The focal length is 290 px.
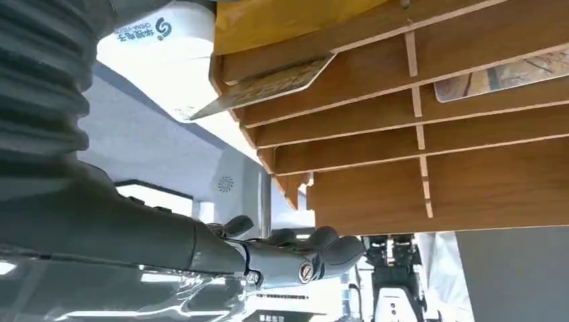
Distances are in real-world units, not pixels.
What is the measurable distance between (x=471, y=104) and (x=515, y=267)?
0.28 metres

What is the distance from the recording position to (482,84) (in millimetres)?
147

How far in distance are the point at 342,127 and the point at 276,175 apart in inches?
2.54

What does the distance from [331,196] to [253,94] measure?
155 mm

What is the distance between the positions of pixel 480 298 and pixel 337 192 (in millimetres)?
216

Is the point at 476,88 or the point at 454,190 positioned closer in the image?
the point at 476,88

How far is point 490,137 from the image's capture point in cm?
16.5

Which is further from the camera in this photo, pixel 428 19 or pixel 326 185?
pixel 326 185

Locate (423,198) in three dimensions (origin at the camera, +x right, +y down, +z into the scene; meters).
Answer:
(0.112, 0.029, 0.234)

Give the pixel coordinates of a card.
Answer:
(268, 88)

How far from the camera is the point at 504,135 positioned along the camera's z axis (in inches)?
6.38

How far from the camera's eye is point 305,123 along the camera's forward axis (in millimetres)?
187

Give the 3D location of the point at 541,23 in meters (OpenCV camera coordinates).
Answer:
(0.111, -0.060, 0.124)

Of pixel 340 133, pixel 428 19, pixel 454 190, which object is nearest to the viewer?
pixel 428 19

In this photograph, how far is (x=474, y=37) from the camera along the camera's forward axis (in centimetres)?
13.5

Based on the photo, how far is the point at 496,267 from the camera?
0.33 meters

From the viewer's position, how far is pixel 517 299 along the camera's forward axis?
30.8 cm

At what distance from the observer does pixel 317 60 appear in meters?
0.14
